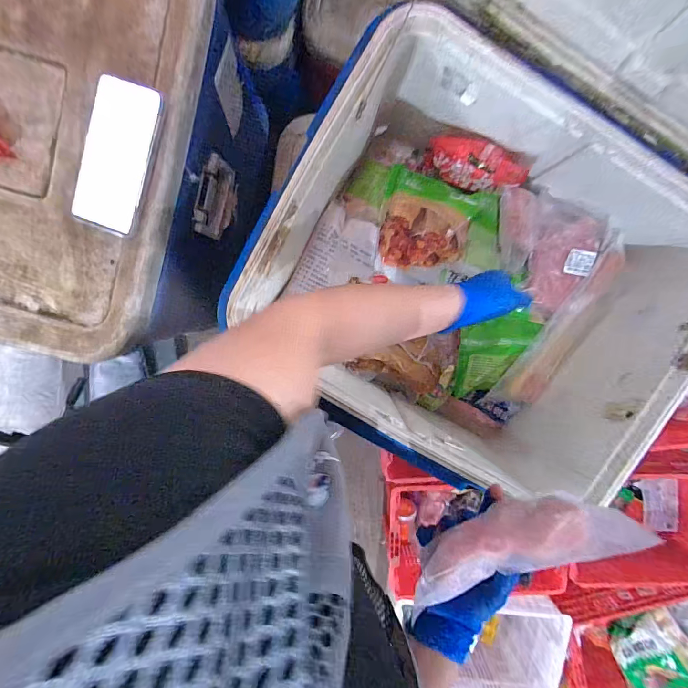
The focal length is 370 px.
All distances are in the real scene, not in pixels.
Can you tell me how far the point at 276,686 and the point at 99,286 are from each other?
481mm

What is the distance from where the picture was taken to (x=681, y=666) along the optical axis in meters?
1.426

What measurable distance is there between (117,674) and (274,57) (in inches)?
38.23

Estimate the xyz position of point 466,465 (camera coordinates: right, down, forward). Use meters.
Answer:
(0.176, 0.174, 0.528)

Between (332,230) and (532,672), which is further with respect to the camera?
(532,672)

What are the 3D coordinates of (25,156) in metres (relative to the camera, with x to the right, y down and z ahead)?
(-0.383, -0.225, 0.442)

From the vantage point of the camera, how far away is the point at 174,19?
1.361ft

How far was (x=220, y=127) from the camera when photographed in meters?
0.535

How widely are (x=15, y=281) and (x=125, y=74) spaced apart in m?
0.282

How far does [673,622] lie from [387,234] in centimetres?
202.3

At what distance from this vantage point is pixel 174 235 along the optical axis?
49.1cm

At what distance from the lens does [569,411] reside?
67.2cm

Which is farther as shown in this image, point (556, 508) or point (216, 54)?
point (216, 54)

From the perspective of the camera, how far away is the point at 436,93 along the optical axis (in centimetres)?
54.4

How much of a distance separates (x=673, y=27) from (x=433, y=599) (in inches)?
25.01

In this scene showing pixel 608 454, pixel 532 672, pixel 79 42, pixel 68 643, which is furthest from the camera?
pixel 532 672

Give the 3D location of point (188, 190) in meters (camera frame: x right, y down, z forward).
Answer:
(-0.209, -0.207, 0.495)

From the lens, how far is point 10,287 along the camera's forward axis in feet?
1.502

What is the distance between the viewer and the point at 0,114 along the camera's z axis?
1.442 ft

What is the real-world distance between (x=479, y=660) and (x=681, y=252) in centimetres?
176.4

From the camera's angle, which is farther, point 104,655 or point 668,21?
point 668,21

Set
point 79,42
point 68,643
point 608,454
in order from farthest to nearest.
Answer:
1. point 608,454
2. point 79,42
3. point 68,643

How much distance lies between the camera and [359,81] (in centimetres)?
45.3
